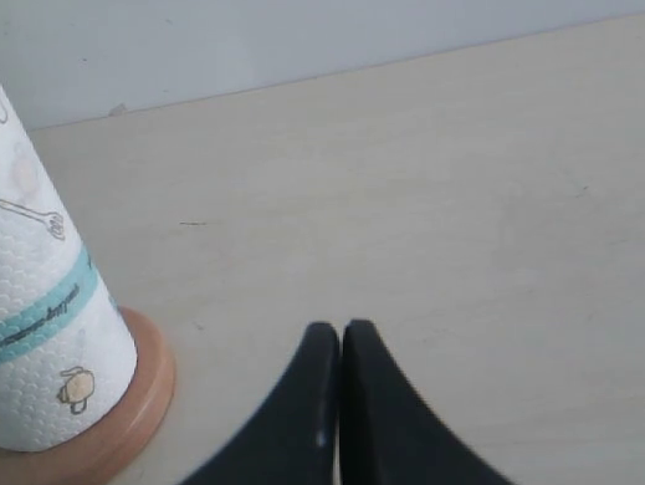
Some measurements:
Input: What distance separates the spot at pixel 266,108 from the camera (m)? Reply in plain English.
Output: The depth is 0.620 m.
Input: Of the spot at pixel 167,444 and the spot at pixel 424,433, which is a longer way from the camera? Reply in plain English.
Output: the spot at pixel 167,444
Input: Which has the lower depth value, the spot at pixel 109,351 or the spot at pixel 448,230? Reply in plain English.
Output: It looks like the spot at pixel 109,351 is nearer.
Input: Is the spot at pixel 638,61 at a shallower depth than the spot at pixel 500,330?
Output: nope
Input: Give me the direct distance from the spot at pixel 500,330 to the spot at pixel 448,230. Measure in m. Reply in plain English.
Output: ~0.094 m
